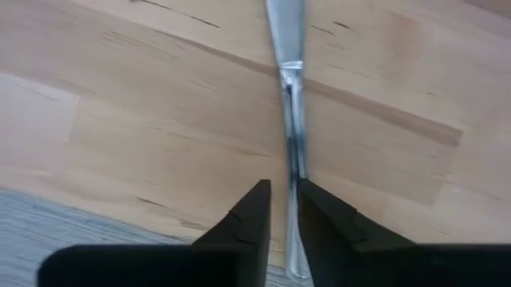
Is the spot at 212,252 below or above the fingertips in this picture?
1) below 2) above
1
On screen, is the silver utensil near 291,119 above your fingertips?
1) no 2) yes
2
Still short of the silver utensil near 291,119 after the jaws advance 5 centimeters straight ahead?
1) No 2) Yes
1
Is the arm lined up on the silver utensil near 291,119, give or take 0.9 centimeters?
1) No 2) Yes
1
